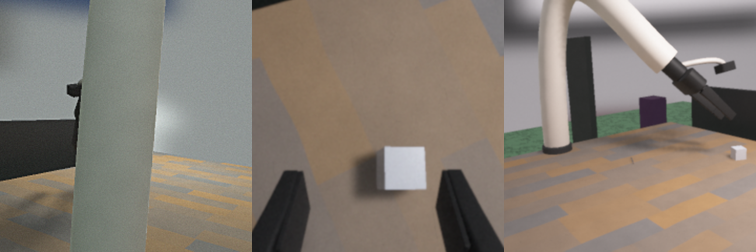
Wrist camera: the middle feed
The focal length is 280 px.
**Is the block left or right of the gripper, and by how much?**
Right: 0.020 m.

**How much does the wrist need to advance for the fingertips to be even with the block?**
0.065 m.

